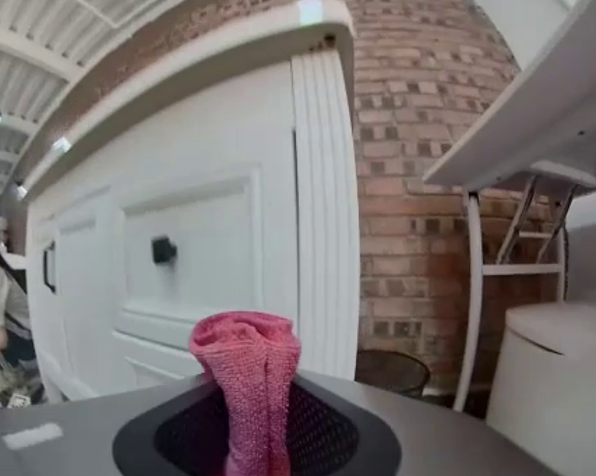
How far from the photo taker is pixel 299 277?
18.4 cm

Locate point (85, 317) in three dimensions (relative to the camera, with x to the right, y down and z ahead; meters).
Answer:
(-0.391, 0.137, 0.255)

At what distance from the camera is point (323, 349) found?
171mm

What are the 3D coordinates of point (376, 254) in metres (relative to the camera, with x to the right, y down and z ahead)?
(0.236, 0.047, 0.626)

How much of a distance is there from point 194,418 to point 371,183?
0.695 metres

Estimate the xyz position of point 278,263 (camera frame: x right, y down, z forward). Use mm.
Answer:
(-17, 23, 188)

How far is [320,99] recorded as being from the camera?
0.192 meters

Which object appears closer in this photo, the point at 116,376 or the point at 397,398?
the point at 397,398

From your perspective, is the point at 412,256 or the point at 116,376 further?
the point at 412,256

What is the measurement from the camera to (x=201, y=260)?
0.689ft

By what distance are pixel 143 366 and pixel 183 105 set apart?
362mm

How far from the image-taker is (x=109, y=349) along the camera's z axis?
0.765 ft

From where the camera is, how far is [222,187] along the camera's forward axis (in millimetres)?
207

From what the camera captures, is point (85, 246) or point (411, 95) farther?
point (411, 95)

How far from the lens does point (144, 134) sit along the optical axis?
9.58 inches

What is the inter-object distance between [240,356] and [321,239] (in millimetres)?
126

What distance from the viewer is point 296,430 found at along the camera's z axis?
0.223ft

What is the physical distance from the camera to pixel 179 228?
0.219 meters

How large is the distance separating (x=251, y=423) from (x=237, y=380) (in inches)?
0.84

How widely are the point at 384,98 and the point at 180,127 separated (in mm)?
714

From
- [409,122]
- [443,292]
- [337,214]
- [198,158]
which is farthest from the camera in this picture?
[409,122]

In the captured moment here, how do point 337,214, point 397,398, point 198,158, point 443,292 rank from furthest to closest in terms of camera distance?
point 443,292
point 198,158
point 337,214
point 397,398

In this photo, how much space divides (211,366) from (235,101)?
25.2 cm
